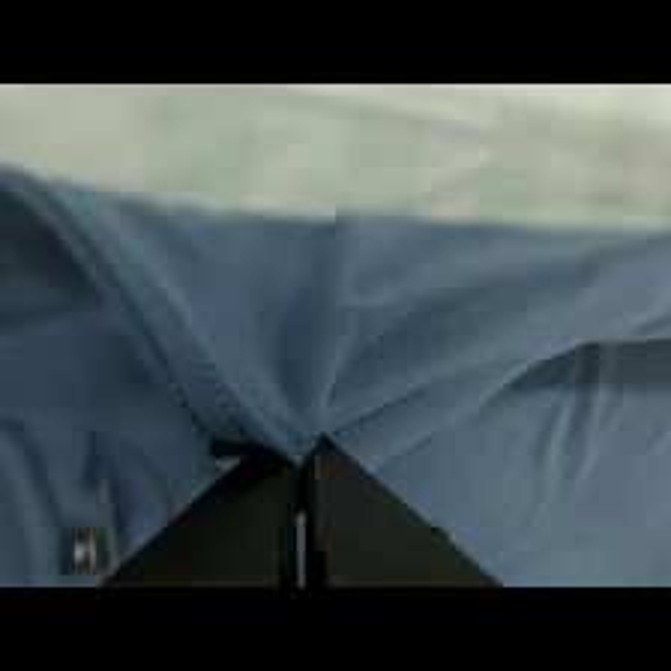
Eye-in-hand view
[request] What is the depth value of pixel x=366, y=175? A rough figure will do.
[reply] Pixel x=366, y=175 sits about 28 centimetres away.
[request] closer one? pixel x=549, y=145 / pixel x=280, y=211
[reply] Pixel x=280, y=211, I think.
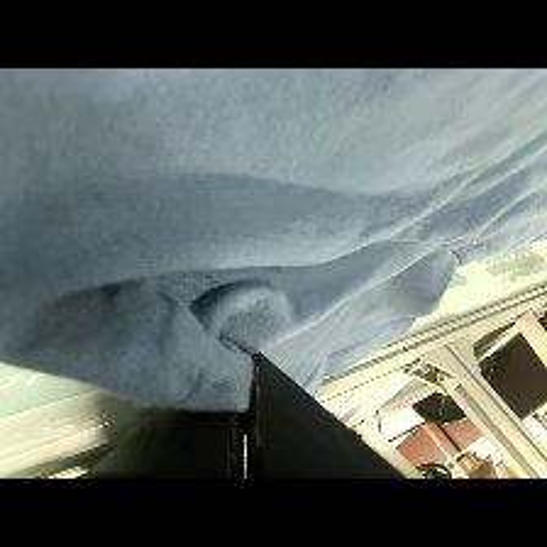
[request] What is the depth value of pixel x=465, y=379? A rough figure will do.
[reply] Pixel x=465, y=379 sits about 52 centimetres away.
